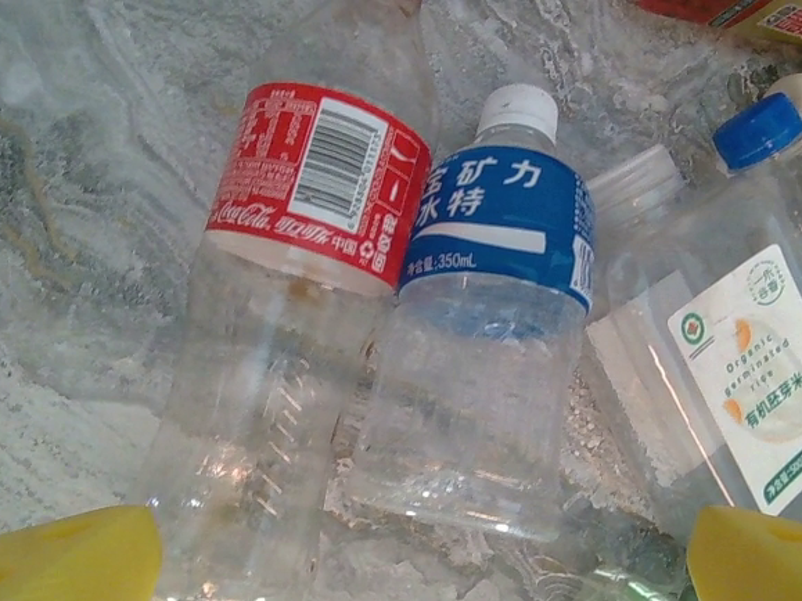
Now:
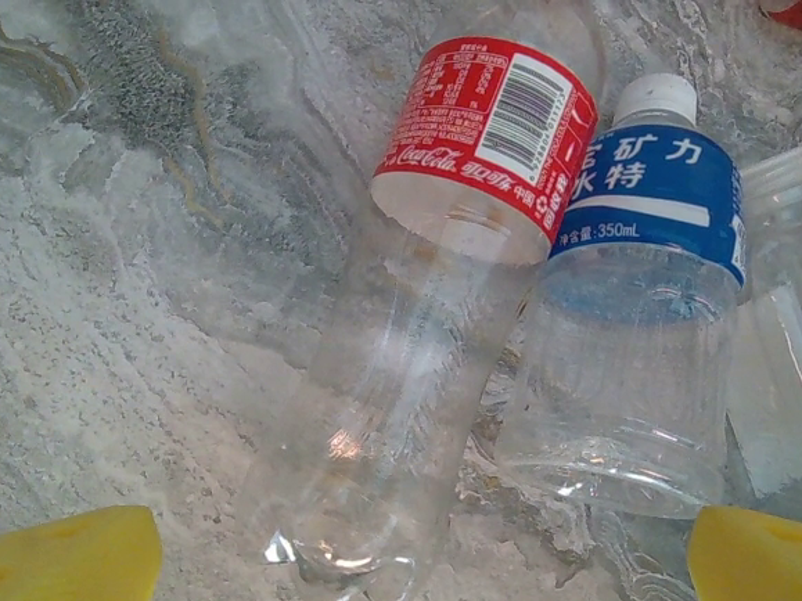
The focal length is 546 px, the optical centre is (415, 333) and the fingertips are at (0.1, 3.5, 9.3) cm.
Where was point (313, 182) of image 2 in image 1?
[163, 230]
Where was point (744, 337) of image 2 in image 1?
[613, 345]
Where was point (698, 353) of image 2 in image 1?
[536, 382]
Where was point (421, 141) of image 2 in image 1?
[237, 198]
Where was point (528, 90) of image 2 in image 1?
[338, 137]
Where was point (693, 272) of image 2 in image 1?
[529, 300]
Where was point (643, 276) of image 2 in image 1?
[480, 306]
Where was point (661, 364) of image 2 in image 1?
[498, 396]
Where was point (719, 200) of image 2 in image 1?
[558, 223]
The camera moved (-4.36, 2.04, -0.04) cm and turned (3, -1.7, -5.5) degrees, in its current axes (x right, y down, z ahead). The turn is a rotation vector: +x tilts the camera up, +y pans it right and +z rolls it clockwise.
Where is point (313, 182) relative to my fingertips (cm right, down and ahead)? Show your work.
In image 1: (163, 230)
Lens distortion: small
Without the rotation = (163, 230) rotated by (-3, 1.7, 5.5) degrees = (194, 238)
Shift in x = 194 - 313 = -119 px
Pixels from centre = 194 - 415 = -221 px
Depth = (focal length * move right - pixels from centre * move ahead) / shift = (546 * (-4.36) - (-221) * (-0.04)) / (-119) = (-2380.56 - 8.84) / (-119) = -2389.4 / (-119) = 20.1 cm
Right of the camera = (x - centre x) * depth / focal length = (313 - 415) * 20.1 / 546 = -3.8 cm
Down from the camera = (y - centre y) * depth / focal length = (182 - 333) * 20.1 / 546 = -5.6 cm
Offset = (right, down, depth) - fingertips = (-3.8, -5.6, 20.1) - (0.1, 3.5, 9.3) = (-3.9, -9.1, 10.8) cm
Would closing now pinch that exact spot? no
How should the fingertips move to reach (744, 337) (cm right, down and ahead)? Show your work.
In image 1: (613, 345)
Lens distortion: small
Without the rotation = (613, 345) rotated by (-3, 1.7, 5.5) degrees = (629, 394)
Shift in x = 629 - 744 = -115 px
Pixels from centre = 629 - 415 = 214 px
Depth = (focal length * move right - pixels from centre * move ahead) / shift = (546 * (-4.36) - 214 * (-0.04)) / (-115) = (-2380.56 - (-8.56)) / (-115) = -2372 / (-115) = 20.6 cm
Right of the camera ≈ 12.6 cm
Down from the camera ≈ 0.2 cm
Offset = (right, down, depth) - fingertips = (12.6, 0.2, 20.6) - (0.1, 3.5, 9.3) = (12.5, -3.3, 11.3) cm
Would closing now pinch that exact spot? no
